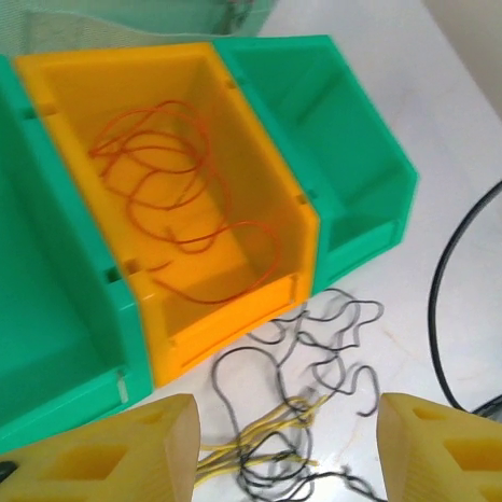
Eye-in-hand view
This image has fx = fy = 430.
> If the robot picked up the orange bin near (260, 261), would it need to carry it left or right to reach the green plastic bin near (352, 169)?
right
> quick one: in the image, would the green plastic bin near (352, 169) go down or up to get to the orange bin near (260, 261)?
down
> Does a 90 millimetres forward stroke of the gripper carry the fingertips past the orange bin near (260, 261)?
no
